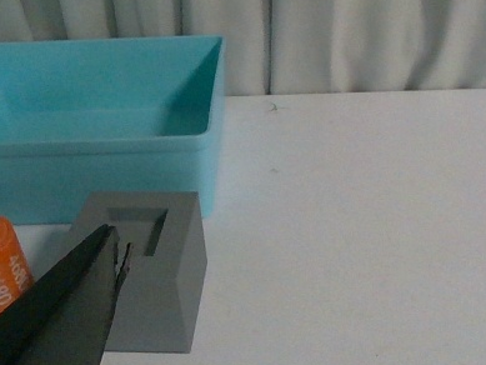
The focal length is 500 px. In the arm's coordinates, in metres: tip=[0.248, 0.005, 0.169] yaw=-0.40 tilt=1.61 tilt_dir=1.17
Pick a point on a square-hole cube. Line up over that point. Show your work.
Square-hole cube: at (159, 281)
Going straight down, the gripper lands: below the picture
Offset right in the picture ≈ -0.079 m
Offset up in the picture ≈ 0.159 m
Picture right, in the arm's axes = (cos(yaw), sin(yaw)) = (cos(-0.40), sin(-0.40)) = (0.921, -0.389)
Picture up, in the arm's axes = (-sin(yaw), cos(yaw)) = (0.389, 0.921)
Move = offset right · picture right + offset up · picture up = -0.079 · (0.921, -0.389) + 0.159 · (0.389, 0.921) = (-0.011, 0.177) m
New position = tip + move = (0.248, 0.005) + (-0.011, 0.177) = (0.237, 0.182) m
Distance to move = √((-0.011)² + 0.177²) = 0.177 m
Lined up to begin with (within 0.02 m)? 0.177 ≥ 0.02, so no
